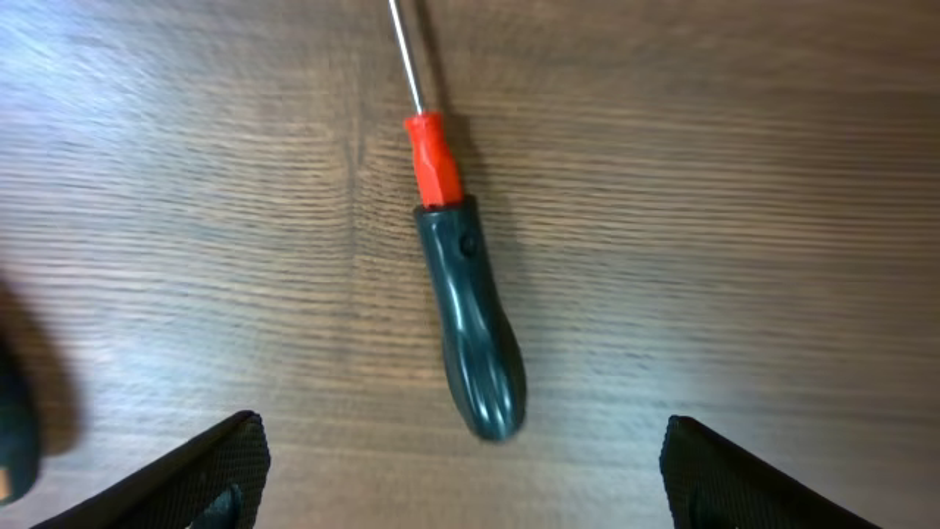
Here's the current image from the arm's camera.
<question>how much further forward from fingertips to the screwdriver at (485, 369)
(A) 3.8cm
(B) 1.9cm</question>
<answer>A</answer>
